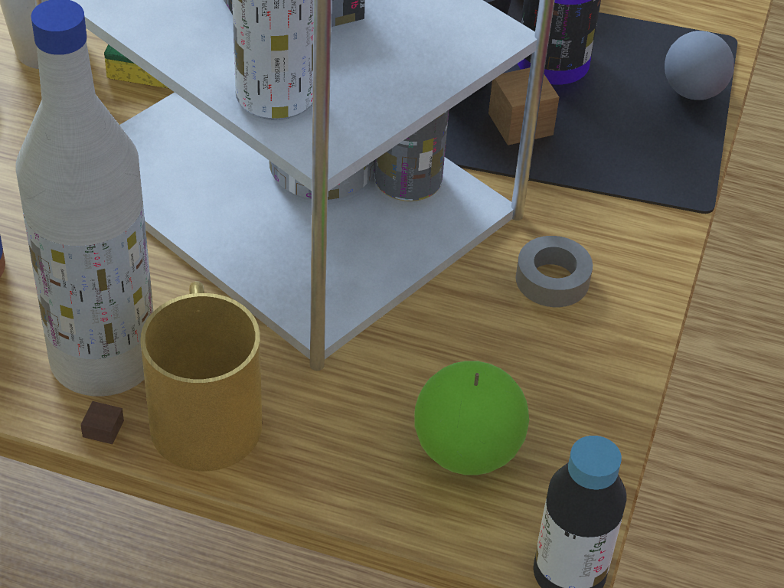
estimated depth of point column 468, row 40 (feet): 3.7
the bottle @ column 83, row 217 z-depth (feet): 3.3
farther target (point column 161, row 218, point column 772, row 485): point column 772, row 485
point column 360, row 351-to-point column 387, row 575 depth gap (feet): 2.8
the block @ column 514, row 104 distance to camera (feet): 4.2
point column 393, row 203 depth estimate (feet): 4.1
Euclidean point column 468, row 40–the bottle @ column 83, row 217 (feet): 1.0
